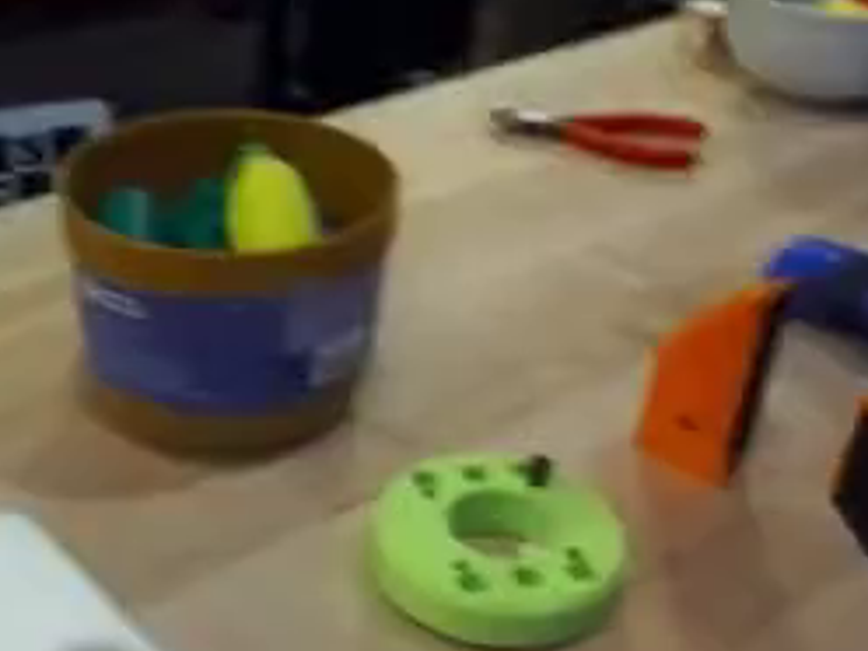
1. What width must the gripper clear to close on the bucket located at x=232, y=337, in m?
0.116m
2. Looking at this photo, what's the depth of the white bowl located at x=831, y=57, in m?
0.812m
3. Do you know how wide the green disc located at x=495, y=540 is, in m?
0.086m
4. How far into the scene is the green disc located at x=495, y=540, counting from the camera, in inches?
18.3in
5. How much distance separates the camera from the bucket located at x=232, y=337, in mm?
471mm
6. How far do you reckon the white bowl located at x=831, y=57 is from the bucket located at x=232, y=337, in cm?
54.0cm
